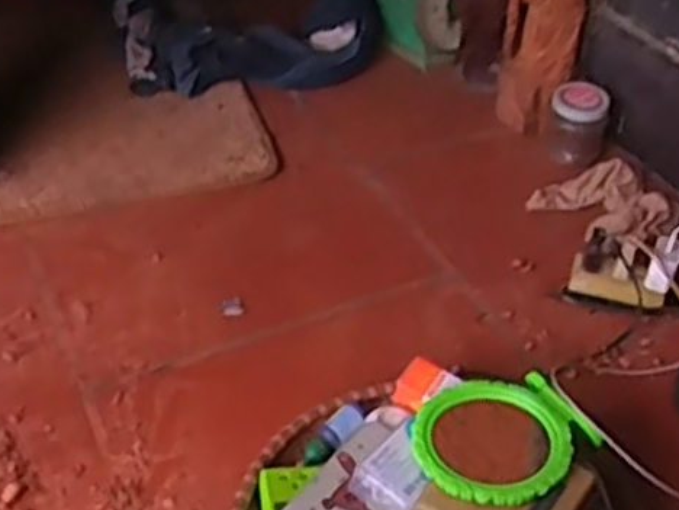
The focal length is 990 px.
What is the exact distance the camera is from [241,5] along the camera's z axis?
1.648m

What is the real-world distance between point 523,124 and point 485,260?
260mm

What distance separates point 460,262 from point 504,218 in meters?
0.096

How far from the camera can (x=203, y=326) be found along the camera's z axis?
1019mm

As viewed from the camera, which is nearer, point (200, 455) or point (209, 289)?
point (200, 455)

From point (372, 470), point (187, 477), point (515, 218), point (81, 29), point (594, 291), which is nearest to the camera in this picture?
point (372, 470)

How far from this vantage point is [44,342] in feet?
3.301

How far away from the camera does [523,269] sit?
3.549ft

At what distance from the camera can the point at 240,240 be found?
3.646 ft

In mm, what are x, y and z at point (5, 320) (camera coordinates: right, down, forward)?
(-336, 66, 1027)

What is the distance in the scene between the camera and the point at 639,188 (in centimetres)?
115.4

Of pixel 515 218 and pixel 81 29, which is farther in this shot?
pixel 81 29

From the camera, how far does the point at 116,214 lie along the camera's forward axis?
1.153 meters

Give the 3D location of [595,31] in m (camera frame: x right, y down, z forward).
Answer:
(0.317, -0.277, 1.213)

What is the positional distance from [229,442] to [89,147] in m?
0.507

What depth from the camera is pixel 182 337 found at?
3.297 ft

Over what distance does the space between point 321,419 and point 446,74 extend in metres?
0.658

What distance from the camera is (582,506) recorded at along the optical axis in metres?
0.765

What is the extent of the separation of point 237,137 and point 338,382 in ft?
1.468

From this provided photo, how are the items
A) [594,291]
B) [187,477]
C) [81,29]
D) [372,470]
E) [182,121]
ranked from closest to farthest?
1. [372,470]
2. [187,477]
3. [594,291]
4. [182,121]
5. [81,29]

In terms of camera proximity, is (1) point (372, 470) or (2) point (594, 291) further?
(2) point (594, 291)

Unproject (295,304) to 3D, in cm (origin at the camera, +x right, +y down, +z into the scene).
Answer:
(-4.5, 5.1, 103.0)

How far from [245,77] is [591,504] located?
80.7 cm
